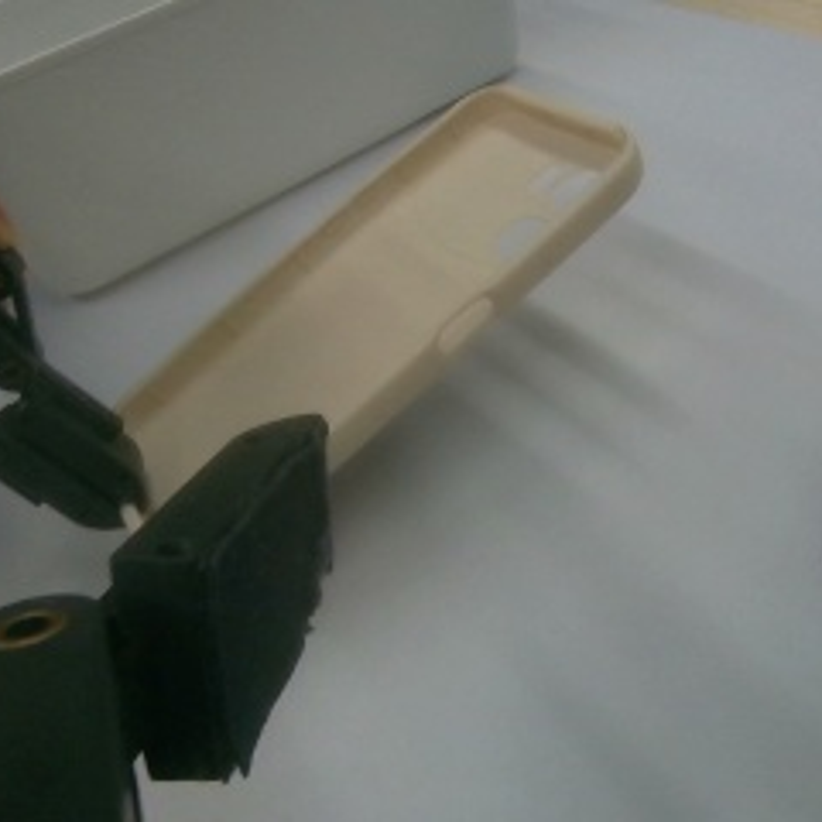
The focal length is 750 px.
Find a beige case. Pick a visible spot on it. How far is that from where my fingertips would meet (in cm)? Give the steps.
Where the fingertips would meet: pixel (571, 454), depth ≈ 11.2 cm
Beige case: pixel (344, 330), depth ≈ 22.2 cm
Ahead = object depth - fingertip depth = 22.2 - 11.2 = 11.0 cm
Right of the fingertips ≈ -5.9 cm
Down from the fingertips ≈ -3.0 cm
Straight-line distance = √(ahead² + right² + down²) = √(11.0² + (-5.9)² + (-3.0)²) = 12.8 cm
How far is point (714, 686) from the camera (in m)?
0.177
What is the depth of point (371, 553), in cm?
21.7
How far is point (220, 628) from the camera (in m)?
0.066
